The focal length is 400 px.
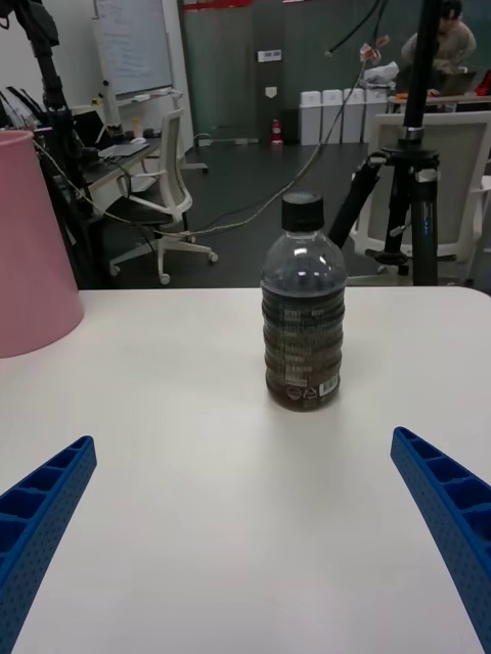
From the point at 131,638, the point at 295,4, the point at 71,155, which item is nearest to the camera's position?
the point at 131,638

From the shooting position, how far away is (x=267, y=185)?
4.22m

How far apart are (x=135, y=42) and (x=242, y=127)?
292.6 cm

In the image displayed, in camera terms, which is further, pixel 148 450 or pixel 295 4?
pixel 295 4

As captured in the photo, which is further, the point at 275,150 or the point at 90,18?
the point at 275,150

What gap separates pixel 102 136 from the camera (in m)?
2.44

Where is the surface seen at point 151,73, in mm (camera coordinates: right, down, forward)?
(-862, -2457, 3779)

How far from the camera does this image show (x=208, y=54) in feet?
18.55

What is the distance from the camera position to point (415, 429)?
33.1 centimetres

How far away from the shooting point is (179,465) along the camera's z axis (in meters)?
0.32

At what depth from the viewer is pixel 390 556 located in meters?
0.25

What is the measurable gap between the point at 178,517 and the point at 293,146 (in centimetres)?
650.0

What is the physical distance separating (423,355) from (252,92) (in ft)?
21.05

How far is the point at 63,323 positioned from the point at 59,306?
23mm

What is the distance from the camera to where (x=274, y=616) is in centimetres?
22.4

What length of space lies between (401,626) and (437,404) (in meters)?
0.19

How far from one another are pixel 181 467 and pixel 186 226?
3.04m

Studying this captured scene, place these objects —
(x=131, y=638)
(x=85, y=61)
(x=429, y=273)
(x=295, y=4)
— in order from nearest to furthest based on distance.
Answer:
(x=131, y=638) → (x=429, y=273) → (x=85, y=61) → (x=295, y=4)

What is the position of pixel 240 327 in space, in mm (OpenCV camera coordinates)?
(-2, -3, 483)

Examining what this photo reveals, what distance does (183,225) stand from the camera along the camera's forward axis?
317.8 cm

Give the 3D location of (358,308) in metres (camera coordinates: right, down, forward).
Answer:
(0.145, -0.028, 0.501)

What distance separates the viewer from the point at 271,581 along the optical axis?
0.24 m

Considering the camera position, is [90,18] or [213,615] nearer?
[213,615]
